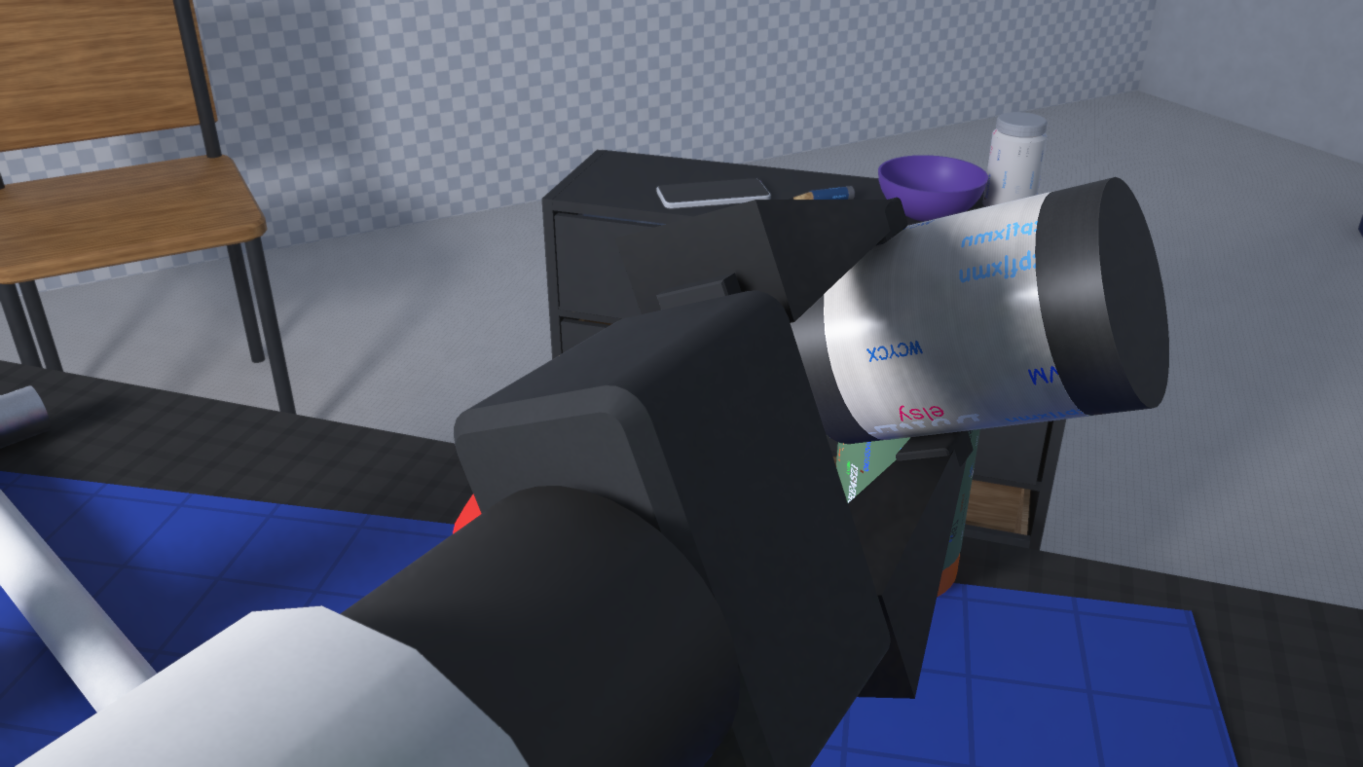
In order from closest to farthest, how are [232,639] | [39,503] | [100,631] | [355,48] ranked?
[232,639] < [100,631] < [39,503] < [355,48]

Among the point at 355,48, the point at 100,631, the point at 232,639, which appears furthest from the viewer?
the point at 355,48

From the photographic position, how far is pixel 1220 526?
1963mm

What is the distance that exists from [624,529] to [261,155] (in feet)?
9.622

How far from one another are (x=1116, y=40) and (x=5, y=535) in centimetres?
422.0

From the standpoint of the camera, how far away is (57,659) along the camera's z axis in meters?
0.462

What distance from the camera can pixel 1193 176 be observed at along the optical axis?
3449mm

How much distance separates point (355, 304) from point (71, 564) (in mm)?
2235

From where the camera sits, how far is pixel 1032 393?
0.923 ft

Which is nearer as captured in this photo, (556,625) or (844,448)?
(556,625)

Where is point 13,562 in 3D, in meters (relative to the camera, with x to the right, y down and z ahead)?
(-0.293, 0.078, 0.499)

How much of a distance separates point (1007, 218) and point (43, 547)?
0.447 meters

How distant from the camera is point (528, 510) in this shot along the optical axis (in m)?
0.181

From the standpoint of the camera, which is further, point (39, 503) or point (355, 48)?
point (355, 48)

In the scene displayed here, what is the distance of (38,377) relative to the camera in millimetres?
690

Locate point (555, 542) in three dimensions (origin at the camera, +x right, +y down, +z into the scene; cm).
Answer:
(-1.9, 2.4, 17.2)

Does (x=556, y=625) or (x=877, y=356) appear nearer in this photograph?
(x=556, y=625)

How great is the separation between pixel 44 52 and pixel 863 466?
2049 mm

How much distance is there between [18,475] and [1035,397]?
54.1 centimetres

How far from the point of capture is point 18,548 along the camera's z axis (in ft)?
1.657

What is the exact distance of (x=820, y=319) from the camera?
305 millimetres

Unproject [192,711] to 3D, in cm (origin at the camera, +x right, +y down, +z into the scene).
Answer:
(-5.5, 3.7, 12.9)

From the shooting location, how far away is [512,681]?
150 mm
